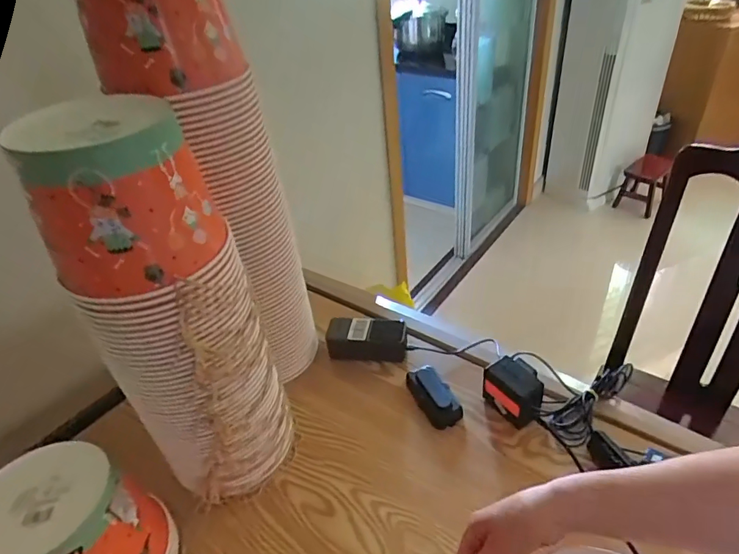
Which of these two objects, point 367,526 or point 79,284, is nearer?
point 79,284

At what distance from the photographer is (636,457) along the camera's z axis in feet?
1.98

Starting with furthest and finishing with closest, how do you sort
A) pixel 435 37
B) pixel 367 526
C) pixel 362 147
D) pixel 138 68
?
1. pixel 435 37
2. pixel 362 147
3. pixel 367 526
4. pixel 138 68

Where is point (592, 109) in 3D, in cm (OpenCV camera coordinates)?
(108.5, -81.4, 225.7)

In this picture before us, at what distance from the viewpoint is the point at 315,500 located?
2.076ft

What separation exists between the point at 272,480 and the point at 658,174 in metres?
2.52

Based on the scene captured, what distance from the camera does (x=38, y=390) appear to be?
82.1 centimetres

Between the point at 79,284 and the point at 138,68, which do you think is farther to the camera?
the point at 138,68

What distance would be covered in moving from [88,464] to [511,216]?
233.1 centimetres

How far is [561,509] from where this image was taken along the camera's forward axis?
0.42m

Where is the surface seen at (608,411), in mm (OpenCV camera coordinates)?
(356, 200, 687)

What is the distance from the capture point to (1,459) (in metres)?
0.78

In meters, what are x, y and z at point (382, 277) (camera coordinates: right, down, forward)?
(0.055, 0.001, 1.878)

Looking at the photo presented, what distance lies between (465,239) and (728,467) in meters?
2.08

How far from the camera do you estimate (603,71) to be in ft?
6.73

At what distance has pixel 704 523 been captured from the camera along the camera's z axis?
1.218 ft

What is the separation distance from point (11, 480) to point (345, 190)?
4.248 ft

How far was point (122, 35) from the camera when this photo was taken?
0.49m

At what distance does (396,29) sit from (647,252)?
6.275ft

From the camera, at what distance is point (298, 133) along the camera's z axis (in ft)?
4.88

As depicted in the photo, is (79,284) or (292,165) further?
(292,165)

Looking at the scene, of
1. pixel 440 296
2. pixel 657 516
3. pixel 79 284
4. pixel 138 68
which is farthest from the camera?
pixel 440 296

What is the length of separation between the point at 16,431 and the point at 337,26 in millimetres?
1131
